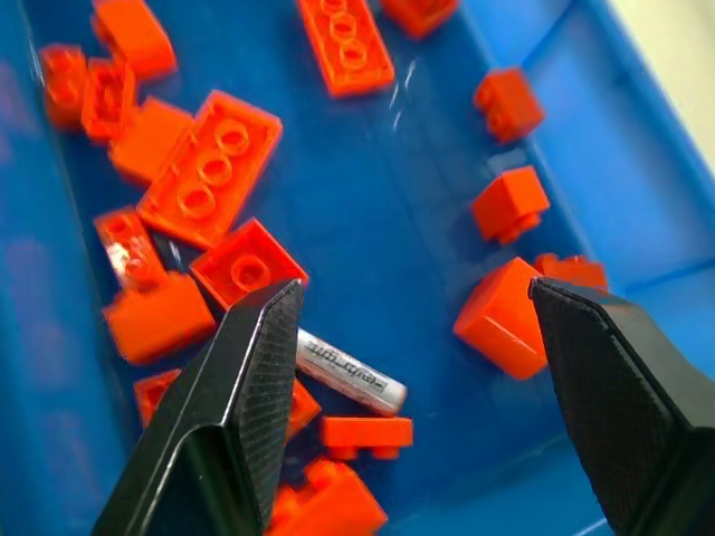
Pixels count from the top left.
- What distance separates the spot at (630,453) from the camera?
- 2.6 inches
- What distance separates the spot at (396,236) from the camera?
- 7.0 inches
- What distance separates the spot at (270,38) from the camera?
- 7.6 inches
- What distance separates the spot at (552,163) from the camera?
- 7.8 inches
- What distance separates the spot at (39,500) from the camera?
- 3.6 inches
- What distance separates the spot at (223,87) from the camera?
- 7.1 inches
